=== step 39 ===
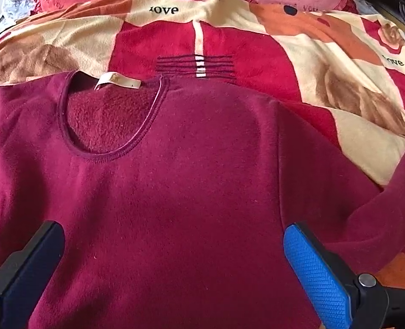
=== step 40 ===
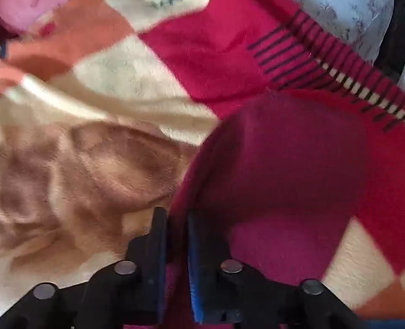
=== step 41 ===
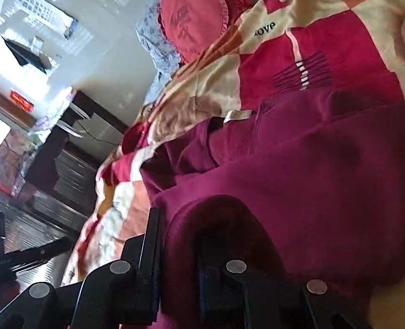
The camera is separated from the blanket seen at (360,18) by 30 cm.
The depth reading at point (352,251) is 18 cm.
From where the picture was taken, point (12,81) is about 186 cm away.
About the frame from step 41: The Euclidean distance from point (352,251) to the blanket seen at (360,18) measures 34 cm.
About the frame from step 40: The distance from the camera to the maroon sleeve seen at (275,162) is 13 cm.
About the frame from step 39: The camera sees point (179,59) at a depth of 36 cm.
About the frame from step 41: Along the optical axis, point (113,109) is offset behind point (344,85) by 169 cm.
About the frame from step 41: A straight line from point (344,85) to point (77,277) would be 64 cm long.
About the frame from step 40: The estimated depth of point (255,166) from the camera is 13 cm.
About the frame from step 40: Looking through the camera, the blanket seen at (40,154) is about 19 cm away.
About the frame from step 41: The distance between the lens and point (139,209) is 52 cm.
